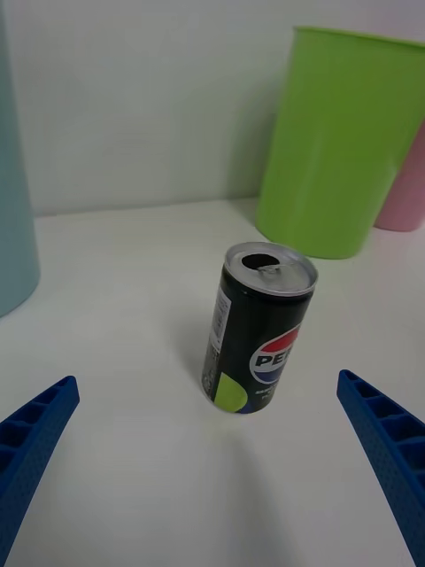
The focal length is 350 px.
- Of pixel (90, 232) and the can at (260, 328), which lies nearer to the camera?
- the can at (260, 328)
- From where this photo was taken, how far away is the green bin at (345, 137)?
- 0.346 meters
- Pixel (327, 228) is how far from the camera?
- 0.402 meters
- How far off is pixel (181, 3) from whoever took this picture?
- 0.356 meters
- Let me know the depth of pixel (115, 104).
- 0.382 meters
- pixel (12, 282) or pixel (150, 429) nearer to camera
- pixel (150, 429)
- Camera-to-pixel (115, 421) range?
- 0.215 meters
